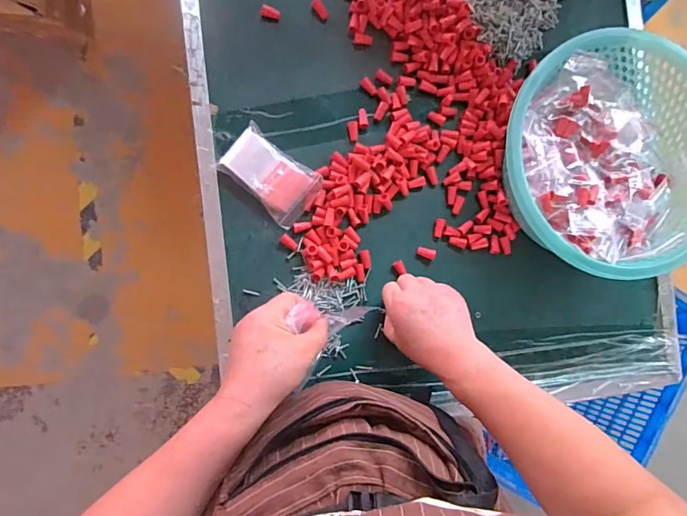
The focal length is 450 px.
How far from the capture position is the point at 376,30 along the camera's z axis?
0.589 m

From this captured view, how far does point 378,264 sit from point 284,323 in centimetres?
18.9

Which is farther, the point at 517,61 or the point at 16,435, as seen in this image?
the point at 16,435

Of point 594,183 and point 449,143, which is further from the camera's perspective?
point 449,143

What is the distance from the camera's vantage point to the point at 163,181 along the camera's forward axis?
1297 mm

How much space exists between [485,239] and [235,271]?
0.315 metres

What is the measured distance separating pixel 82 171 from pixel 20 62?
12.07 inches

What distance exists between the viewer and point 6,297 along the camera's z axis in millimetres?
1207

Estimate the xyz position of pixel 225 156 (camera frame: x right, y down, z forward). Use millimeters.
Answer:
(-139, -118, 547)

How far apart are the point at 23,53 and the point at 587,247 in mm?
1433

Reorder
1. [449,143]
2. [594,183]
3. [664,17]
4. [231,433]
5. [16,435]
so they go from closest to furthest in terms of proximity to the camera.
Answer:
[231,433], [594,183], [449,143], [16,435], [664,17]

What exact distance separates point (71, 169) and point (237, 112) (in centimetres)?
92.4

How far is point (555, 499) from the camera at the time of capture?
34.4cm

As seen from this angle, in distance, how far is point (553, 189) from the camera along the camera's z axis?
1.671ft

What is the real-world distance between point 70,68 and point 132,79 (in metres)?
0.153

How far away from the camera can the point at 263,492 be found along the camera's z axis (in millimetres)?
307

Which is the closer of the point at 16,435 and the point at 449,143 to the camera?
the point at 449,143

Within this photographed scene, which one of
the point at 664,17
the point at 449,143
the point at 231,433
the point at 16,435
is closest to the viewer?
the point at 231,433

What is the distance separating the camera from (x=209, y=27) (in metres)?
0.573

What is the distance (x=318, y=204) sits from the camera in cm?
55.4

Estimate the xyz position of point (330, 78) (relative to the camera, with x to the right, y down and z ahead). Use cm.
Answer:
(-1.5, -22.1, 57.8)

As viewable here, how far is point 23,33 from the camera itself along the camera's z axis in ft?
4.098

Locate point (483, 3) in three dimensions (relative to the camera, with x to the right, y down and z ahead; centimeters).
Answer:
(17.5, -31.3, 58.0)
